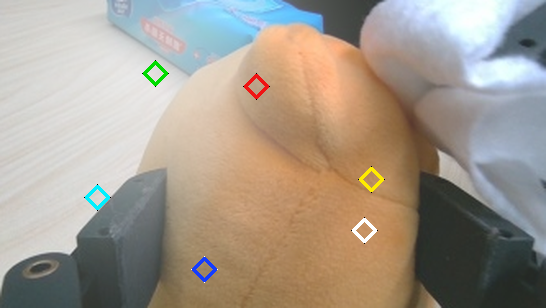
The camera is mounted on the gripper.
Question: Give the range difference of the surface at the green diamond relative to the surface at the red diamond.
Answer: 24.4 centimetres

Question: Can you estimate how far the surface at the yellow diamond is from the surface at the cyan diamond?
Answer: 17.5 centimetres

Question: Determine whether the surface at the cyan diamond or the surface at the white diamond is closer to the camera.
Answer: The surface at the white diamond

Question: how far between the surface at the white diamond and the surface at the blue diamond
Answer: 3.5 centimetres

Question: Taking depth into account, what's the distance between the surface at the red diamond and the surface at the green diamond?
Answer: 27.2 centimetres

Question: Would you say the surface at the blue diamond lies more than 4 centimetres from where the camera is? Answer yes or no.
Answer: Yes

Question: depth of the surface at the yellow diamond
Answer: 7.4 centimetres

